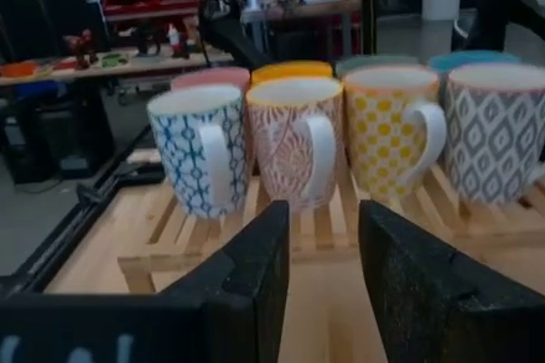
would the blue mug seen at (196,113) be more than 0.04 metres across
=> Yes.
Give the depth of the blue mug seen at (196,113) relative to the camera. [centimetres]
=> Measured from the camera, the blue mug seen at (196,113) is 32.1 centimetres away.
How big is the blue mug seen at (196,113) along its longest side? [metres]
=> The overall length of the blue mug seen at (196,113) works out to 0.123 metres.
